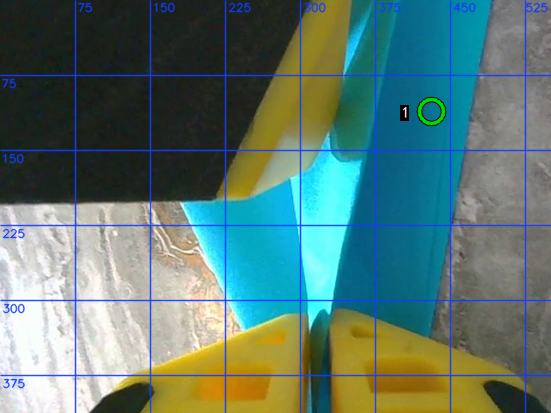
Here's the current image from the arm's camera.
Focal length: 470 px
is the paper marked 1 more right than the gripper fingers yes
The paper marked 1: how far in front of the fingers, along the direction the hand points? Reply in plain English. 2.6 cm or so.
